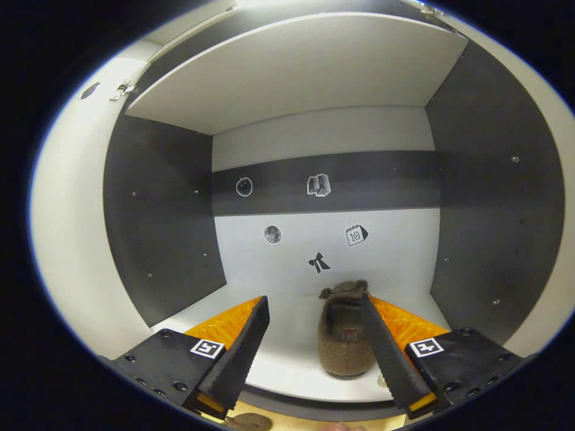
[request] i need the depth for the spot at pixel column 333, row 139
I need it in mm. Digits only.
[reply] 338
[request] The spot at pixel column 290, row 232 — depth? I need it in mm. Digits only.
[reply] 391
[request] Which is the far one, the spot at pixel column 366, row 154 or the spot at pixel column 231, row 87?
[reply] spot at pixel column 366, row 154
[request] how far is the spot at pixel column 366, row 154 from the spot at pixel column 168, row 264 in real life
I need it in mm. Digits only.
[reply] 449
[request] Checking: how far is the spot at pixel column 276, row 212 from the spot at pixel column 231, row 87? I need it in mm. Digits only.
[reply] 286
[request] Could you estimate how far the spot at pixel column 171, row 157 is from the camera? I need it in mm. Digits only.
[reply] 326
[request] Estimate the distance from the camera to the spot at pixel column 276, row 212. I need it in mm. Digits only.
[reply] 397
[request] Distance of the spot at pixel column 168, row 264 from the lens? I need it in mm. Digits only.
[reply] 310
